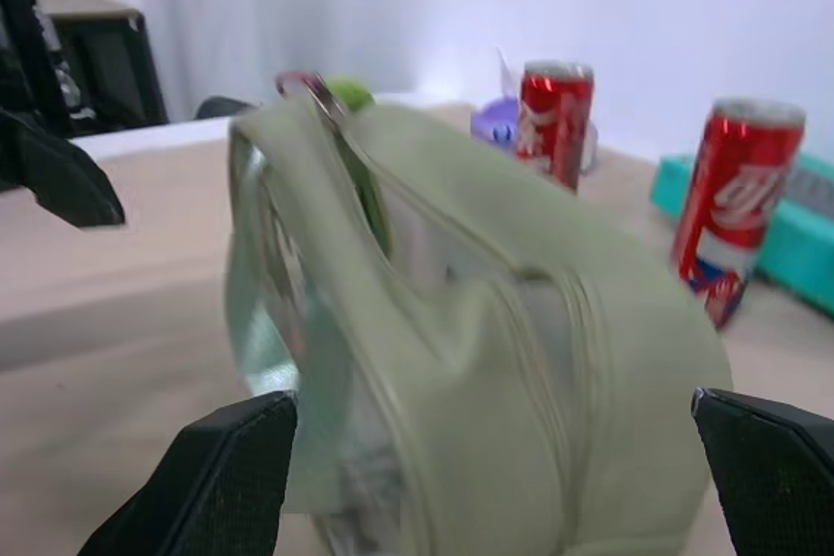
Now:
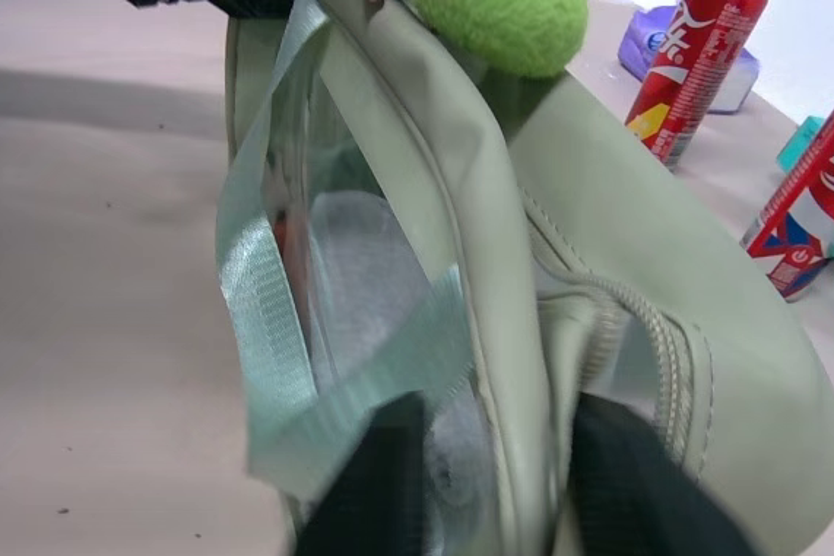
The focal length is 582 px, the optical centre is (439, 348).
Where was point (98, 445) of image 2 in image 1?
out of view
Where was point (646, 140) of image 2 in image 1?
hidden
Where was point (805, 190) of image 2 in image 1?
[703, 230]
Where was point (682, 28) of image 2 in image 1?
[531, 123]
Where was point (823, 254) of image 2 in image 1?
[740, 279]
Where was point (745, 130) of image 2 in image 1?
[608, 182]
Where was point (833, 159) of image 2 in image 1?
[717, 198]
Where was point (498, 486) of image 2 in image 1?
moved
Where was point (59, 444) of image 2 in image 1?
out of view
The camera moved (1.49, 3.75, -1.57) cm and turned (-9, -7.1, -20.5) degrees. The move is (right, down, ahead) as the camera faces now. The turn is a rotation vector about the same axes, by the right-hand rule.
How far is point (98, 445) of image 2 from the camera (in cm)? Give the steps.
Same point in image 1: out of view, so can't triangulate
Estimated depth: about 21.3 cm
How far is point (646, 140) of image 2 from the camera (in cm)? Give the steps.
Same point in image 1: hidden, so can't triangulate
Estimated depth: about 45.5 cm
